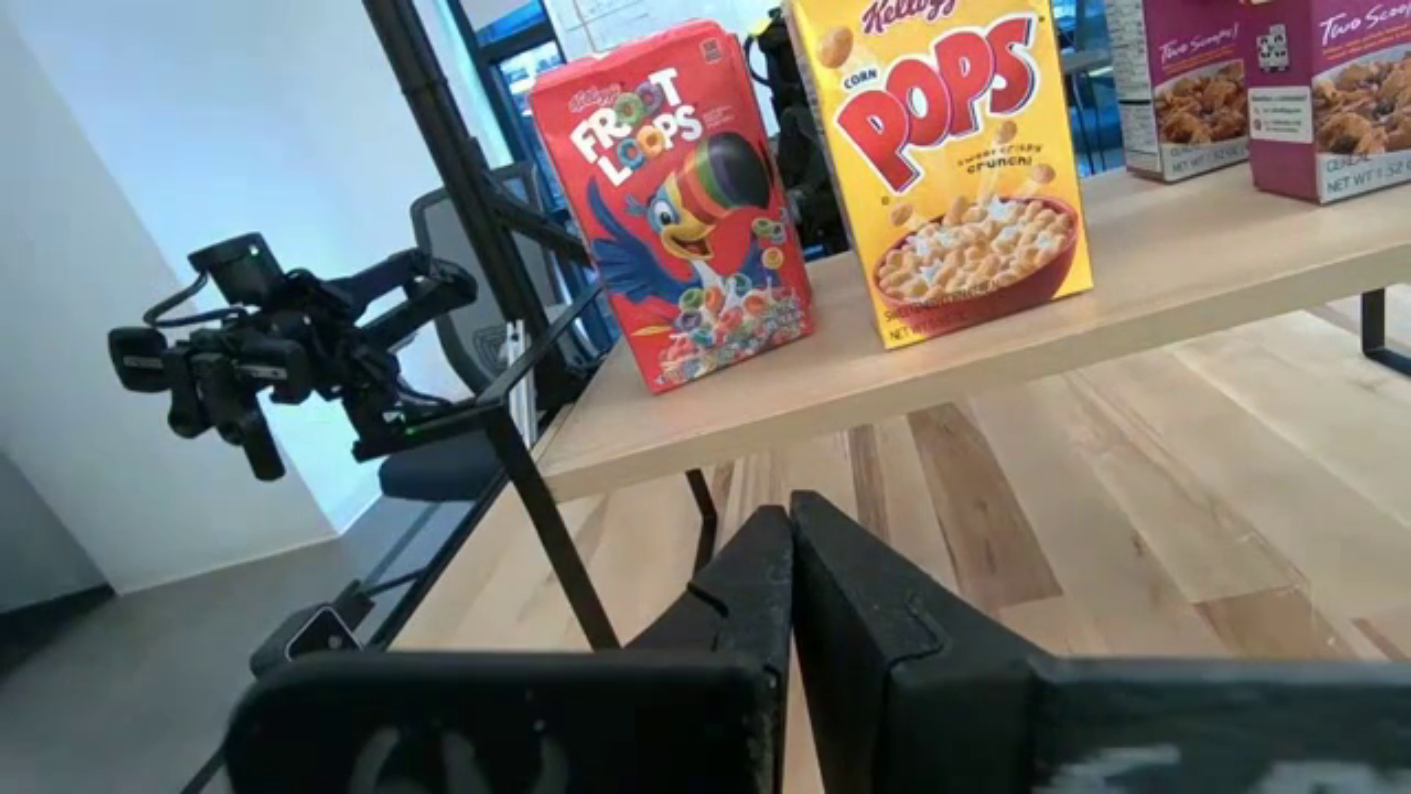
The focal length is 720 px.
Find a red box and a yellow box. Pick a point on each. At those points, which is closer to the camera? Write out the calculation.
Red box: pixel (677, 204), depth ≈ 26.5 cm
Yellow box: pixel (966, 162), depth ≈ 22.4 cm
Comparison: 22.4 < 26.5
Closer: yellow box
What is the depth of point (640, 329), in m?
0.277
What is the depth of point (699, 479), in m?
0.520
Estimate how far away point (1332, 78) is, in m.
0.223
